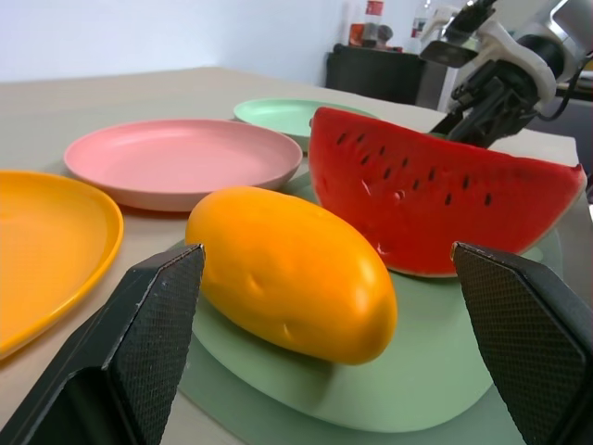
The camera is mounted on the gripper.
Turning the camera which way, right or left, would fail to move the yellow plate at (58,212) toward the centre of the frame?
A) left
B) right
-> B)
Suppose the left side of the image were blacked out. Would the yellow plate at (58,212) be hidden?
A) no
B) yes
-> B)
